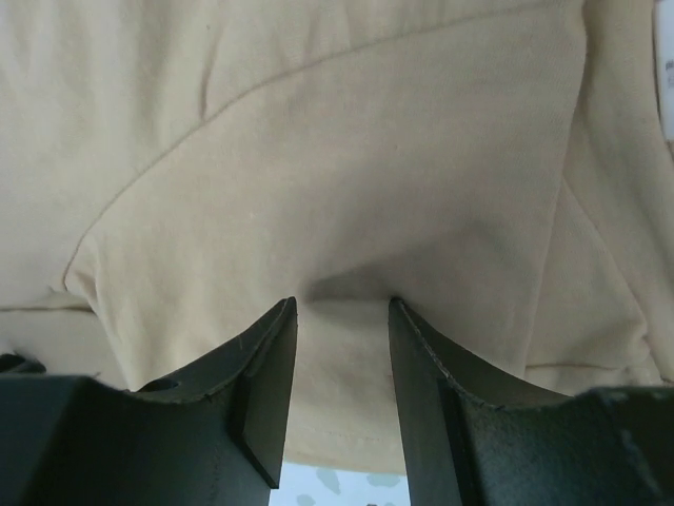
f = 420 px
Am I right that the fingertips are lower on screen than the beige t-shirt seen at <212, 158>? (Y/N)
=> Y
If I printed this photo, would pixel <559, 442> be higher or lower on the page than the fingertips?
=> lower
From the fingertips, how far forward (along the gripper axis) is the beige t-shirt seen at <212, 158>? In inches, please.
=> approximately 1.2 in
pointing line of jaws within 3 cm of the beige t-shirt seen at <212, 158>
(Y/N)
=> N
